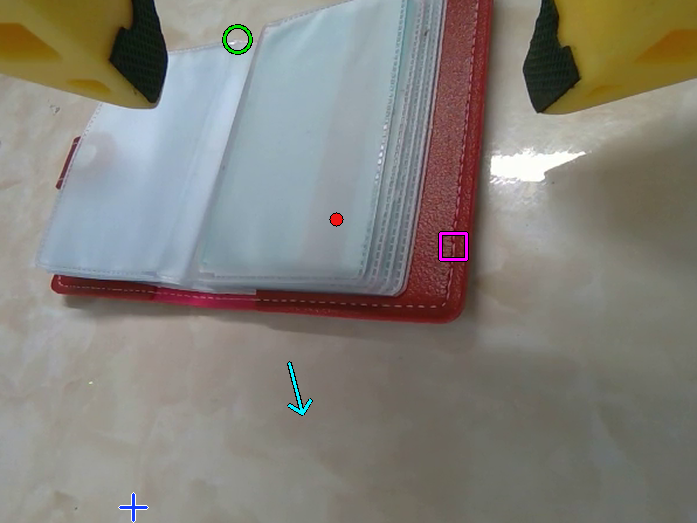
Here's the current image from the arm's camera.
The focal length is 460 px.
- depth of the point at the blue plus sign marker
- 0.128 m
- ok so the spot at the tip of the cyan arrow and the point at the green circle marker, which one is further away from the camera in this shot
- The point at the green circle marker
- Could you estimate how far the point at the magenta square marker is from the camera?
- 0.104 m
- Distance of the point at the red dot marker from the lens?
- 0.116 m
